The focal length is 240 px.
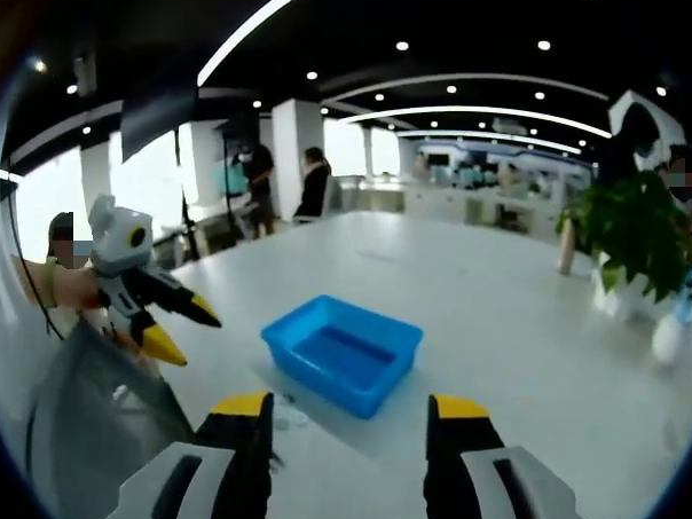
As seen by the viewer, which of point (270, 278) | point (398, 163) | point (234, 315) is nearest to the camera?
point (234, 315)

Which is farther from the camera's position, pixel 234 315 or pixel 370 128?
pixel 370 128

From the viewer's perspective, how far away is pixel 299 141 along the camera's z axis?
3619 mm

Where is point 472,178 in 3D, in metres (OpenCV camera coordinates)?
(2.467, -1.640, 4.148)

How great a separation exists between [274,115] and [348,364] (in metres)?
4.493

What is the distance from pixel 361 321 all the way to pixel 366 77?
12.199ft

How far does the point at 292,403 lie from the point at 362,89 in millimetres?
4136

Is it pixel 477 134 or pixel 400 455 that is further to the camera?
pixel 477 134

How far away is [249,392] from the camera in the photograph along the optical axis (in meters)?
0.252

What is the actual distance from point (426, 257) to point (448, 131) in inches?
197.08

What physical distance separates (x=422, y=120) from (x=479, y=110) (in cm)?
147.8

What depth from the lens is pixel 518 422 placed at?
0.173 meters

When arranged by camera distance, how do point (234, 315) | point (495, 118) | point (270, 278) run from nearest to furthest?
point (234, 315) < point (270, 278) < point (495, 118)

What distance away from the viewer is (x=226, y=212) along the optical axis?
197.2 cm

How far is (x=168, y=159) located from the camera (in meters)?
2.849

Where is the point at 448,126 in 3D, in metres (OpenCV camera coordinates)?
(2.174, -2.906, 4.360)

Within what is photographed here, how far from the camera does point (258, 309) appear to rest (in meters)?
0.433

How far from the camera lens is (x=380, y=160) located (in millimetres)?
4942

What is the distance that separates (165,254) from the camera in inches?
72.48

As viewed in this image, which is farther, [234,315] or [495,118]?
[495,118]

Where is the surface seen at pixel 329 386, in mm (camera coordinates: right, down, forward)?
(-18, 133, 230)

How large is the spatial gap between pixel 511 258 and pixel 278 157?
159.58 inches

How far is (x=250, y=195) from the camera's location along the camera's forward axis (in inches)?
91.15
